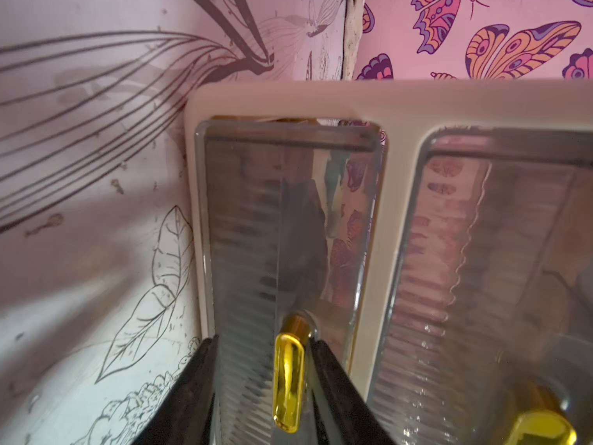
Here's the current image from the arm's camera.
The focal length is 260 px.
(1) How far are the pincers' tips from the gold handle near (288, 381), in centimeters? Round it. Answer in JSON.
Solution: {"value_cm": 2}
